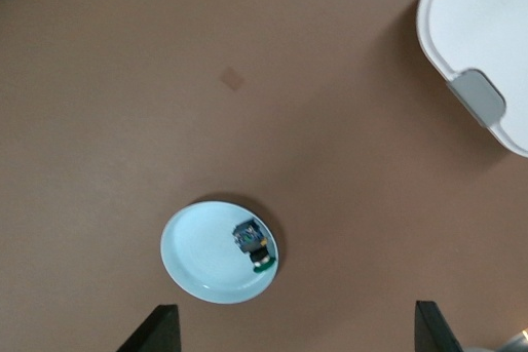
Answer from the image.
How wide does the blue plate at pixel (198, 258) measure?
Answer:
It measures about 18.5 centimetres.
